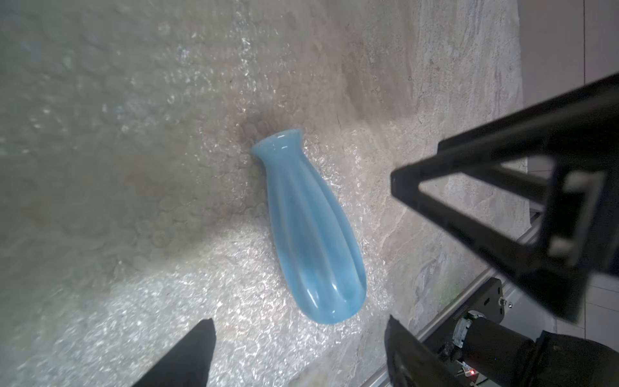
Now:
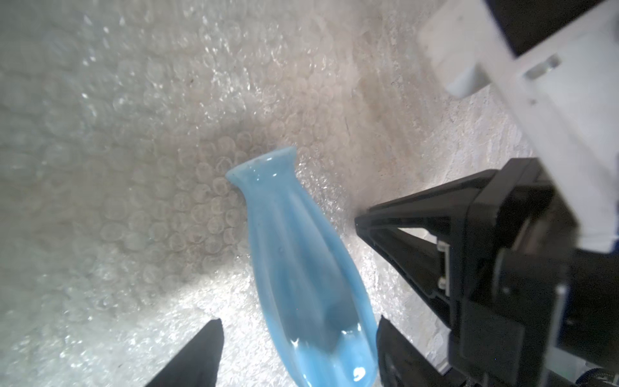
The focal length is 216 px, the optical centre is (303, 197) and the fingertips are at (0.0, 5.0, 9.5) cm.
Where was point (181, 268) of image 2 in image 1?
[214, 221]
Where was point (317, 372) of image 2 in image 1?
[319, 294]
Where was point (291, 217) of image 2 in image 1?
[302, 180]
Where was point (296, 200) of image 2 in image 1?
[304, 167]
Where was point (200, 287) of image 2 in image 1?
[228, 238]
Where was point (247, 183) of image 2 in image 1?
[268, 153]
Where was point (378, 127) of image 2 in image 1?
[363, 123]
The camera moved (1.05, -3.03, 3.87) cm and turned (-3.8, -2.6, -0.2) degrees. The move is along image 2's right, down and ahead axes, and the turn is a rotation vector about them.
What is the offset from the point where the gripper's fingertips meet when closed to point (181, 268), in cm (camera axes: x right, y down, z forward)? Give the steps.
In image 1: (214, 221)
Lens distortion: small
Corrected for the turn = (214, 221) rotated by (3.8, 2.6, 0.2) degrees = (226, 206)
Disparity in y = 206 − 268 = -62 px
Pixels from centre = 206 − 197 = 9 px
Depth = (focal length × move down − pixels from centre × move ahead) / disparity = (216 × (-3.03) − 9 × 3.87) / (-62) = (-654.48 − 34.83) / (-62) = -689.31 / (-62) = 11.1 cm
Right of the camera ≈ -6.3 cm
Down from the camera ≈ 3.4 cm
Offset = (right, down, depth) − fingertips = (-6.3, 3.4, 11.1) − (0.0, 5.0, 9.5) = (-6.3, -1.6, 1.6) cm
Between the fingers? no
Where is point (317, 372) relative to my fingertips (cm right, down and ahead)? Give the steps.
In image 1: (319, 294)
Lens distortion: small
Corrected for the turn = (319, 294) rotated by (3.8, 2.6, 0.2) degrees = (328, 278)
Disparity in y = 278 − 372 = -94 px
Pixels from centre = 278 − 197 = 81 px
Depth = (focal length × move down − pixels from centre × move ahead) / disparity = (216 × (-3.03) − 81 × 3.87) / (-94) = (-654.48 − 313.47) / (-94) = -967.95 / (-94) = 10.3 cm
Right of the camera ≈ 0.7 cm
Down from the camera ≈ 7.8 cm
Offset = (right, down, depth) − fingertips = (0.7, 7.8, 10.3) − (0.0, 5.0, 9.5) = (0.7, 2.8, 0.8) cm
Between the fingers? no
